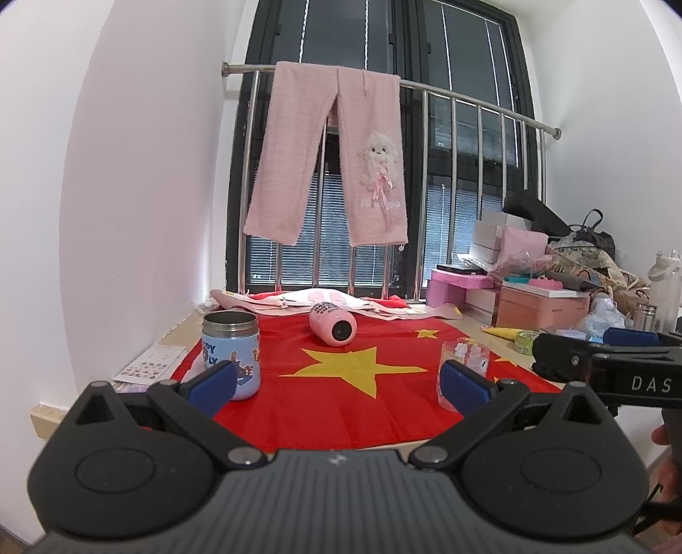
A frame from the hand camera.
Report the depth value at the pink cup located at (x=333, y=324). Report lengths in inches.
The range from the camera to the pink cup located at (x=333, y=324) is 25.6 inches.
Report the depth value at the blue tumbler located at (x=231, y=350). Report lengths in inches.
The range from the camera to the blue tumbler located at (x=231, y=350) is 15.3 inches.
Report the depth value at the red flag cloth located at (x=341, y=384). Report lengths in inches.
The range from the camera to the red flag cloth located at (x=341, y=384) is 19.2 inches.
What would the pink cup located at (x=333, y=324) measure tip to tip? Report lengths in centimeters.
The longest measurement of the pink cup located at (x=333, y=324) is around 11.8 centimeters.
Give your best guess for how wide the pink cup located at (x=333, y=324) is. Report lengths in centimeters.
Side to side, the width of the pink cup located at (x=333, y=324) is about 7.7 centimeters.
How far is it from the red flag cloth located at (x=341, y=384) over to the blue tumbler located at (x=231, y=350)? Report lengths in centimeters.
In the real scene, the red flag cloth located at (x=341, y=384) and the blue tumbler located at (x=231, y=350) are separated by 18.7 centimeters, point to point.
